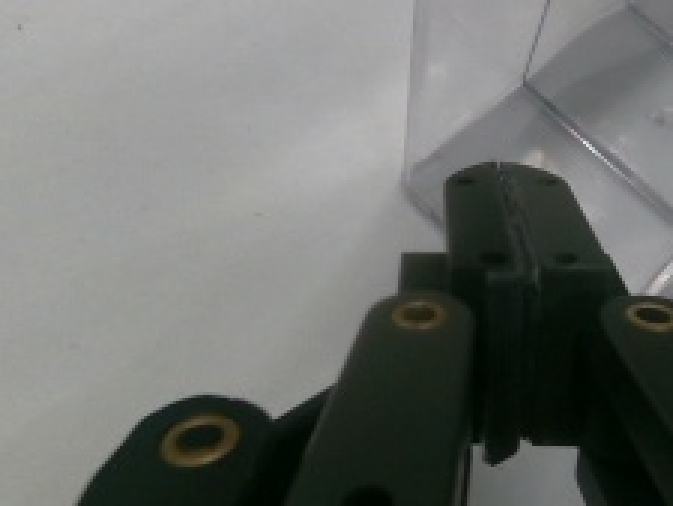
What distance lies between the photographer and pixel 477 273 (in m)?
0.09

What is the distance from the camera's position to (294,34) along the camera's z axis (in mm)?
162

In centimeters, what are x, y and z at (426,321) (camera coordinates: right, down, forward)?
(1.2, 0.9, 8.3)

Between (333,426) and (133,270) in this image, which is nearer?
(333,426)

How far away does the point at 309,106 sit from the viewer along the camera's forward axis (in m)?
0.15

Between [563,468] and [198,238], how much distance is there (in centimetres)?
8.5

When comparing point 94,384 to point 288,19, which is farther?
point 288,19

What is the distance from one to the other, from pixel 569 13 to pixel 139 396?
0.13 metres

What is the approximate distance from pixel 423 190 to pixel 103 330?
0.07 meters

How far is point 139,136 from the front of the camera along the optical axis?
15.1 cm

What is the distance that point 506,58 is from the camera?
0.15 metres

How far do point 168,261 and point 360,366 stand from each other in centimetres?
7.4

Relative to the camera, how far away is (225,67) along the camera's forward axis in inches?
6.22

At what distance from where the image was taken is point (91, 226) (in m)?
0.14

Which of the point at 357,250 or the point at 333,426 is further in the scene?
the point at 357,250

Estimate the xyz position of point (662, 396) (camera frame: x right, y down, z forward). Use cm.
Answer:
(3.3, 1.5, 6.1)

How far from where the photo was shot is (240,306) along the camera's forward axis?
131 millimetres

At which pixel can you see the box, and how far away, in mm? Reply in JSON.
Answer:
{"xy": [659, 88], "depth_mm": 149}
